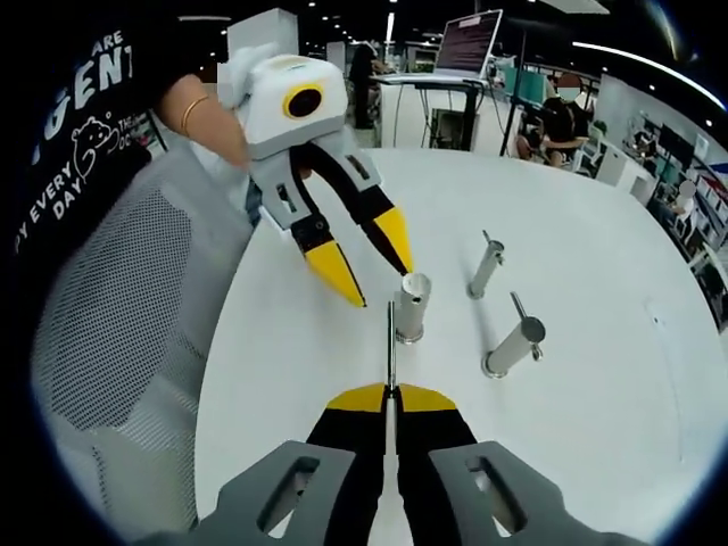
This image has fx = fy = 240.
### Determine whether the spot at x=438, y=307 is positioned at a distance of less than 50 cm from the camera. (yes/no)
yes

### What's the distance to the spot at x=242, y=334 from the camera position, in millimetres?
Maybe 193 mm.

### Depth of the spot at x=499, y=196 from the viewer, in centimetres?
Depth: 34.7 cm.

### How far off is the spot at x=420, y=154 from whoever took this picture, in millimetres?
Depth: 451 mm.

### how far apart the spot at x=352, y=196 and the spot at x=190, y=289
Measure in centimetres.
Around 21.8 cm, point to point.

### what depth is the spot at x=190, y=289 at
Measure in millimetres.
About 216 mm.

